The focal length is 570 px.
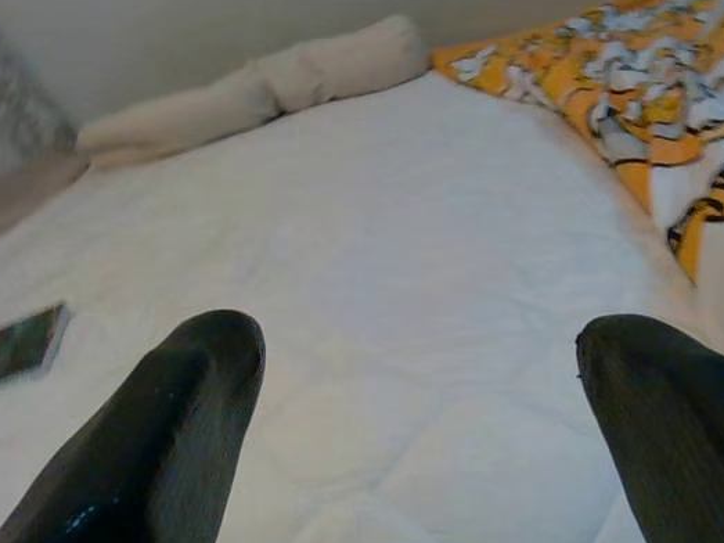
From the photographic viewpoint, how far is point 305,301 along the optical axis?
549mm

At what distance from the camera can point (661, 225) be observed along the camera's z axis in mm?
443

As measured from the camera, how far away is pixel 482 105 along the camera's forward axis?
87.6 centimetres

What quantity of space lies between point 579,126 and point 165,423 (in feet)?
2.242

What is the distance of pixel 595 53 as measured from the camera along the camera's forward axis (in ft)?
2.805

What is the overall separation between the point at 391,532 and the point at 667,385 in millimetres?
292

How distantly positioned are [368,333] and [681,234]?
254 mm

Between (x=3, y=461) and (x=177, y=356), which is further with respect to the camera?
(x=3, y=461)

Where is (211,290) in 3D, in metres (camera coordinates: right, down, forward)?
(-0.168, 0.022, 0.627)

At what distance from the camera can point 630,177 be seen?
1.685 ft

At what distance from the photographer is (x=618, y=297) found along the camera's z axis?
0.417m

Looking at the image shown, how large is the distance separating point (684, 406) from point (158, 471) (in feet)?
0.209

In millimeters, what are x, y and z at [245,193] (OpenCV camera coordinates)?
(-176, -117, 857)

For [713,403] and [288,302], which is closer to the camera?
[713,403]

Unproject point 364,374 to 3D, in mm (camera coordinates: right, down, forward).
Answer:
(2, 81, 434)

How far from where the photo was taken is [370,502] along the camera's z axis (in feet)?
1.128

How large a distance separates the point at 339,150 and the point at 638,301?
582mm

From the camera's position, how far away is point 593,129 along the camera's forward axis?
0.614 m

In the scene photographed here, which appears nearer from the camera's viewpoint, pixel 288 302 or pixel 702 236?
pixel 702 236

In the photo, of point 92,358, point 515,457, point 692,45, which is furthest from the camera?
point 692,45

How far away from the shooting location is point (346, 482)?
1.179 feet

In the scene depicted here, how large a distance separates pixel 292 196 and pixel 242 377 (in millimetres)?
714

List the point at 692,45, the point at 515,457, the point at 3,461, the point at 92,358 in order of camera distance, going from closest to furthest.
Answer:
1. the point at 515,457
2. the point at 3,461
3. the point at 92,358
4. the point at 692,45
